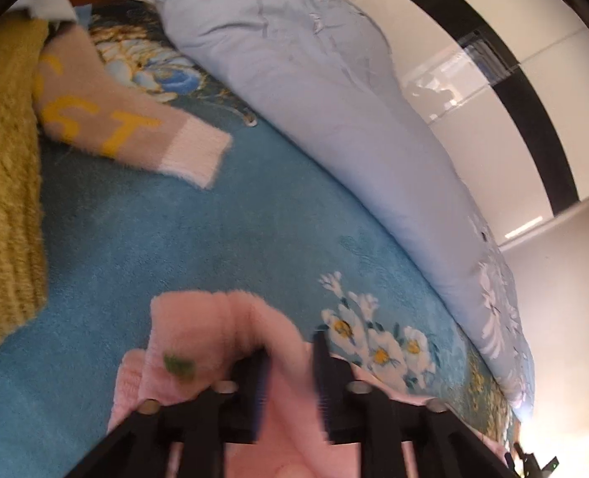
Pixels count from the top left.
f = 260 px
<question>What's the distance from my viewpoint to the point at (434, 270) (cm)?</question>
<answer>Around 39.1 cm.</answer>
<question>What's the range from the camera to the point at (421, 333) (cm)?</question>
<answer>Around 33.3 cm.</answer>
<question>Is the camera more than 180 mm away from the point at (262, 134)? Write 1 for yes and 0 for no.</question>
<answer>1</answer>
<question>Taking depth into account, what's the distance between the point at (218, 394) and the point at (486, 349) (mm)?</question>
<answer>Around 623 mm.</answer>
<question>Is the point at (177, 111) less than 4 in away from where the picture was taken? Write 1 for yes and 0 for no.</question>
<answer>0</answer>
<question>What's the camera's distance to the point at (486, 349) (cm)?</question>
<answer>Around 42.9 cm.</answer>
